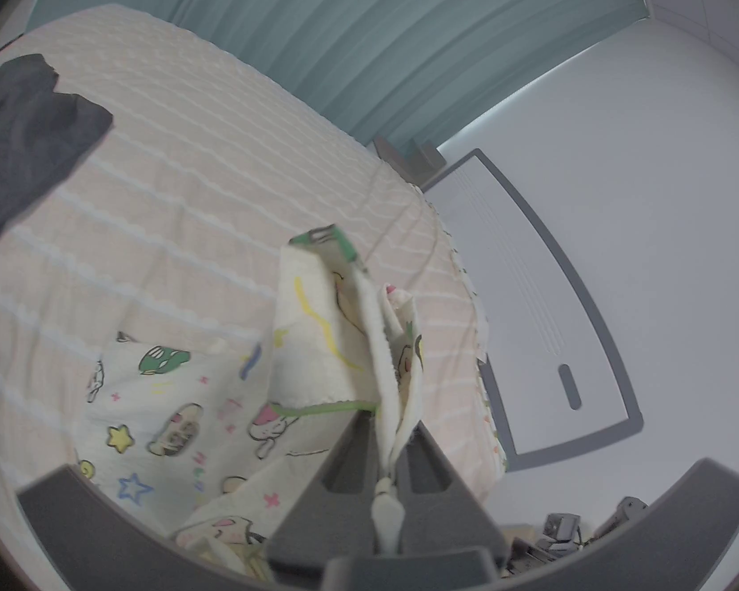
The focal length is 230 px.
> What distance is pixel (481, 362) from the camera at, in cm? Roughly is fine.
78 cm
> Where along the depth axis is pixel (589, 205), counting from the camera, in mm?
619 mm
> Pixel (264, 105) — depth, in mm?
568 mm
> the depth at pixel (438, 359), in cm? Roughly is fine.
53 cm
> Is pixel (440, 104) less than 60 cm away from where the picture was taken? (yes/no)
no
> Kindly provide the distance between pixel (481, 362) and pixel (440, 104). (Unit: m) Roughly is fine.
1.48 m
